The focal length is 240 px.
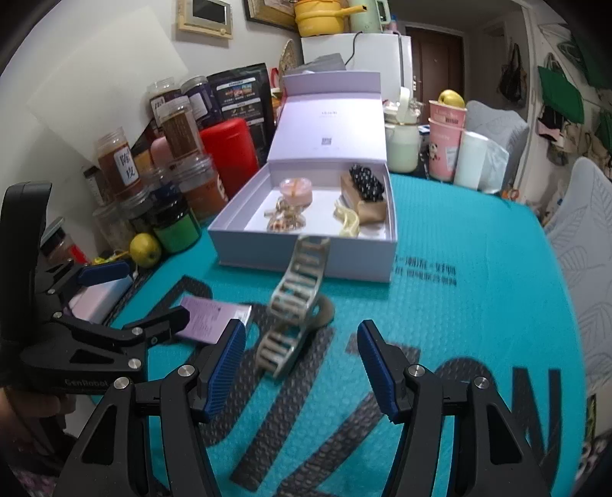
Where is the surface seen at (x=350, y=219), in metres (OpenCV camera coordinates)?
(0.062, -0.042, 0.327)

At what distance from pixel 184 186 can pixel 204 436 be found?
13.82 inches

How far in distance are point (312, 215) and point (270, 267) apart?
121mm

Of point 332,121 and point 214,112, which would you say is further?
point 332,121

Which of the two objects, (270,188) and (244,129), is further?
(270,188)

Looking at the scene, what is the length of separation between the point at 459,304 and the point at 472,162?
1.106 ft

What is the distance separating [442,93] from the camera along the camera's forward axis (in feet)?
1.135

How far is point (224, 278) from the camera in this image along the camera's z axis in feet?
0.942

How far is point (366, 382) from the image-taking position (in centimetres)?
17.4

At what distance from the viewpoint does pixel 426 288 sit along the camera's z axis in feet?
0.788

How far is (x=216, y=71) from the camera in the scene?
0.527 m

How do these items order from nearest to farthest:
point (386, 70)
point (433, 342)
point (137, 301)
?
point (433, 342), point (137, 301), point (386, 70)

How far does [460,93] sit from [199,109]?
12.822ft

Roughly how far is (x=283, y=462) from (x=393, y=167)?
0.533 metres

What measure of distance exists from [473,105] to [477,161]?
1.782 ft

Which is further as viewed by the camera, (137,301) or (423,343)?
(137,301)

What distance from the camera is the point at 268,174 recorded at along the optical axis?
17.08 inches

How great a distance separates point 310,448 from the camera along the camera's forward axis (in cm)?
13.4

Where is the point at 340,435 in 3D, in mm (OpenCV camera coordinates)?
(28, 146, 140)

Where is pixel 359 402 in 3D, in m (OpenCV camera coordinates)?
(0.045, 0.126, 0.161)

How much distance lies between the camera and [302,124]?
0.442m

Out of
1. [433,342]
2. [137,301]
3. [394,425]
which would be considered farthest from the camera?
[137,301]

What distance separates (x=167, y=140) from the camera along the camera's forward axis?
1.030 feet
